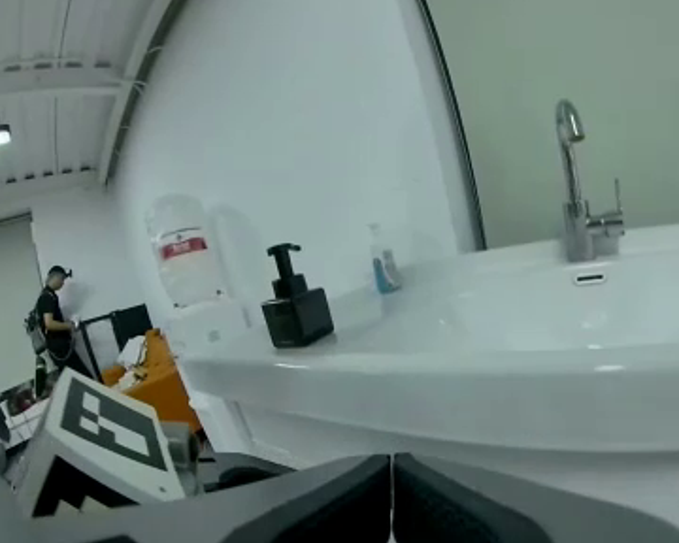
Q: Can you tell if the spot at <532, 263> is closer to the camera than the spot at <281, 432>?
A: No
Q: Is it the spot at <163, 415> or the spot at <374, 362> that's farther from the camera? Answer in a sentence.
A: In terms of distance to the camera, between the spot at <163, 415> and the spot at <374, 362> the larger belongs to the spot at <163, 415>.
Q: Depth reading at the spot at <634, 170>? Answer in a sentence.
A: The spot at <634, 170> sits 0.417 m from the camera.
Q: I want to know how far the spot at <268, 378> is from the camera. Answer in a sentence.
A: From where the picture was taken, the spot at <268, 378> is about 0.236 m away.
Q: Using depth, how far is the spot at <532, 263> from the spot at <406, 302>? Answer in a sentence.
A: The distance separating the spot at <532, 263> and the spot at <406, 302> is roughly 0.257 m.
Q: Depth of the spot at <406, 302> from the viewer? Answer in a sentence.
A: Seen from the camera, the spot at <406, 302> lies at a depth of 0.519 m.
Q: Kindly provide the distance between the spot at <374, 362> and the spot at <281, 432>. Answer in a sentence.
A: The spot at <281, 432> lies at a distance from the spot at <374, 362> of about 0.212 m.
